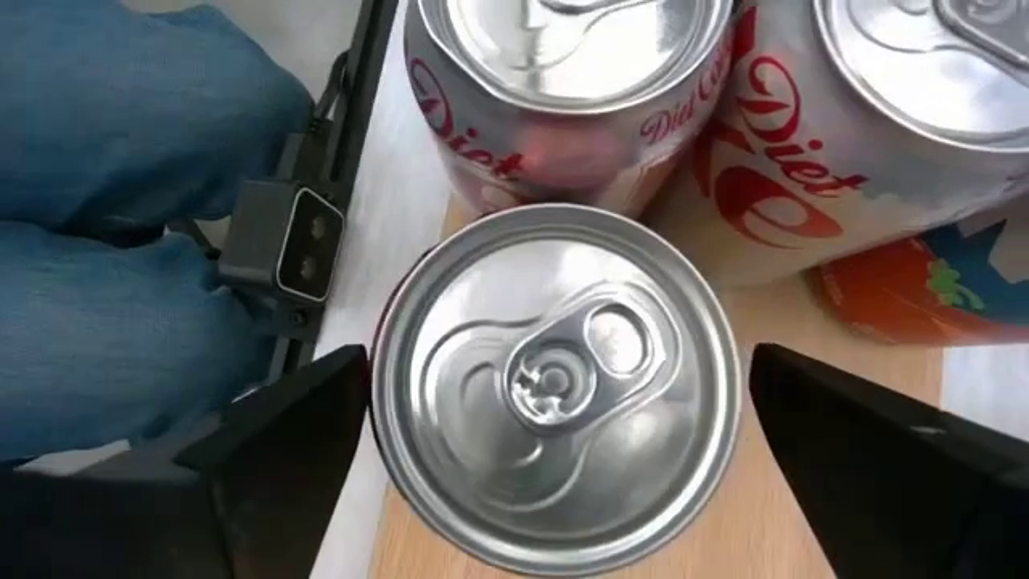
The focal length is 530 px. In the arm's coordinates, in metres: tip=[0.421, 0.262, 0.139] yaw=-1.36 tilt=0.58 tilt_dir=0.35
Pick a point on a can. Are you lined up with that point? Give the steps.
Can: at (553, 386)
Going straight down, the gripper lands at: (562, 379)
Error right in the image: about -0.002 m
Error up in the image: about -0.003 m
Image right, in the arm's axes = (cos(yaw), sin(yaw)) = (cos(-1.36), sin(-1.36)) = (0.209, -0.978)
Image up, in the arm's axes = (-sin(yaw), cos(yaw)) = (0.978, 0.209)
Move = error right * image right + error up * image up = -0.002 * (0.209, -0.978) + (-0.003) * (0.978, 0.209) = (-0.003, 0.001) m
Goal = tip + move = (0.421, 0.262) + (-0.003, 0.001) = (0.418, 0.263) m
Length of the move = sqrt((-0.003)^2 + 0.001^2) = 0.003 m
Lined up (within 0.02 m)? 0.003 < 0.02, so yes
